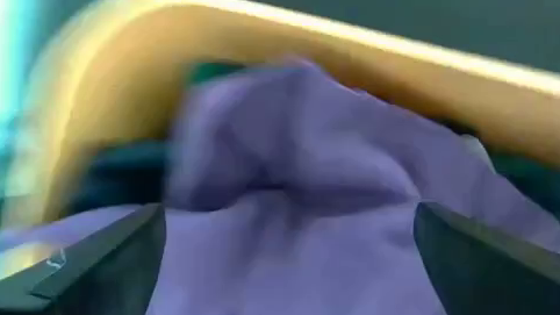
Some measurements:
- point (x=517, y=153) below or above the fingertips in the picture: above
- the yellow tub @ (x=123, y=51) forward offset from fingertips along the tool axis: 4.4 centimeters
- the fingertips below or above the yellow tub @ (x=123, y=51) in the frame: below
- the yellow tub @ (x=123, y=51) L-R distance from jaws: 6.1 centimeters left
